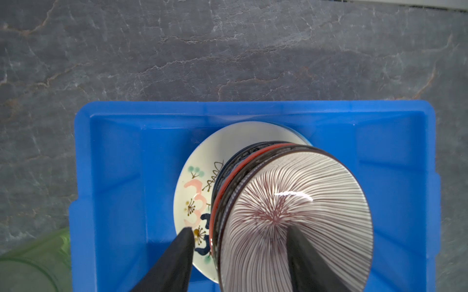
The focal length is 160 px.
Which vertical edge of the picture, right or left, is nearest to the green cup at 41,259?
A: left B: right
A
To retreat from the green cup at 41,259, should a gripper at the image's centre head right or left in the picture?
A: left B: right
B
